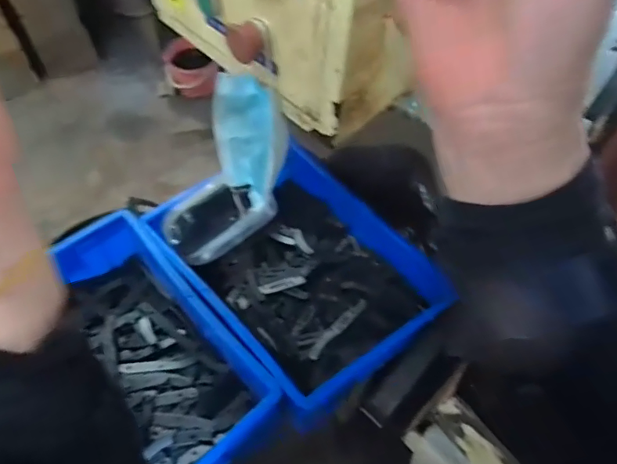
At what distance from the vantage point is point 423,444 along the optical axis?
637 millimetres

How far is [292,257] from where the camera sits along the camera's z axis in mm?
807

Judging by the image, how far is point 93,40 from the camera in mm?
1891

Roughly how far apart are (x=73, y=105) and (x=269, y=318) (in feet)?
4.058

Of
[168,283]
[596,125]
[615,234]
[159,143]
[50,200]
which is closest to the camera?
[615,234]

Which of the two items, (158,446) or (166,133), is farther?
(166,133)

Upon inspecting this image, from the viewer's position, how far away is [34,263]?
0.184 m

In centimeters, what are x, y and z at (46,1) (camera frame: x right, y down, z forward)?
(-95.7, -84.0, 173.0)

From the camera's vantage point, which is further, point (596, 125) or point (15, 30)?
point (15, 30)

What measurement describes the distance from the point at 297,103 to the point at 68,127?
1369 millimetres

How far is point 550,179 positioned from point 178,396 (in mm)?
622

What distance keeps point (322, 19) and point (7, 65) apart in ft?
6.175

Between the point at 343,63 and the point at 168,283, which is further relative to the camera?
the point at 168,283

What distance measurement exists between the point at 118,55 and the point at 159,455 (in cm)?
171.5

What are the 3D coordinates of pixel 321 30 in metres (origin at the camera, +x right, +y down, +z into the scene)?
(0.011, -0.166, 0.391)

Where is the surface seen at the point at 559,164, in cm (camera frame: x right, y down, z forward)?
(10.0, -2.7, 18.9)

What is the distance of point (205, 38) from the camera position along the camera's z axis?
527 mm

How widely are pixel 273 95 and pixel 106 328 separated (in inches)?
18.30

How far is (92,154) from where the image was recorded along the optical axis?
1629mm

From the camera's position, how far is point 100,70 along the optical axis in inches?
77.19

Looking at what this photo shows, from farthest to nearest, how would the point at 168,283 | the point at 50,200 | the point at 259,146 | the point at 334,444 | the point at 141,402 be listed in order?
the point at 50,200, the point at 334,444, the point at 168,283, the point at 141,402, the point at 259,146

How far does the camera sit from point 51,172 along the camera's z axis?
61.75 inches

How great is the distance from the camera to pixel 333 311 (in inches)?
29.89
